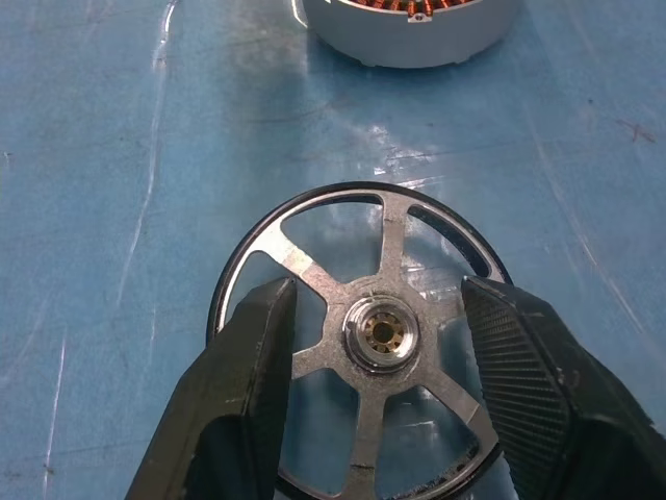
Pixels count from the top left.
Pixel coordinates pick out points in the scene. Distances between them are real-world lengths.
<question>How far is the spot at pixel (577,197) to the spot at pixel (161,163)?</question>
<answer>15 centimetres</answer>
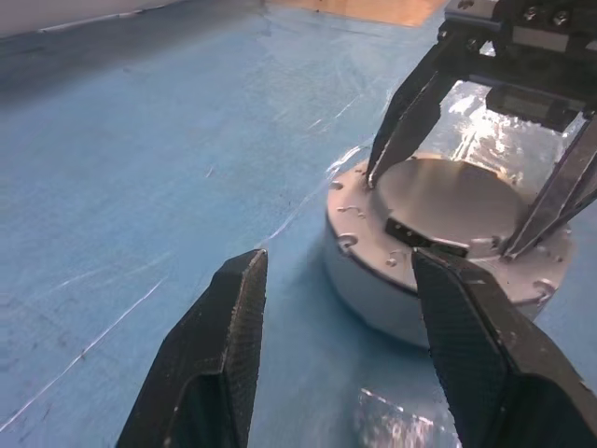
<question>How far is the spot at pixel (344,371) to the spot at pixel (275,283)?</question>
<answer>5 centimetres</answer>
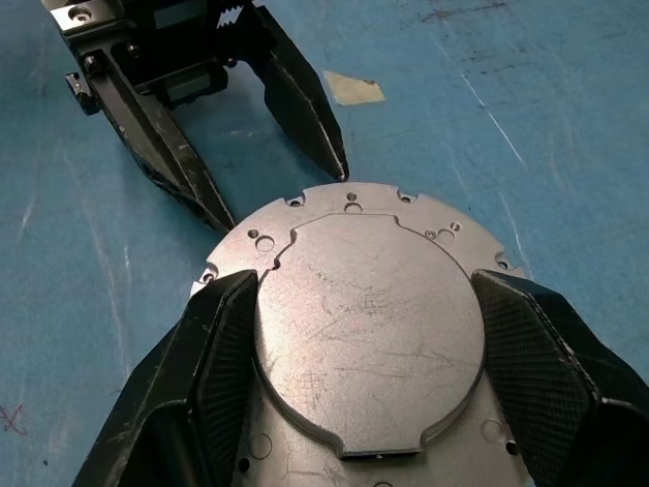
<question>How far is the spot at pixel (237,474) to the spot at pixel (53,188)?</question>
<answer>15 centimetres</answer>
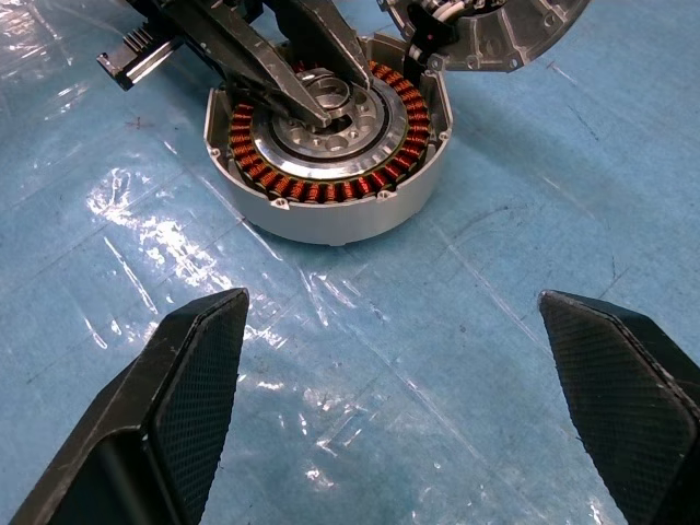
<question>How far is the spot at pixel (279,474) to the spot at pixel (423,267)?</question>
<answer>9 centimetres</answer>
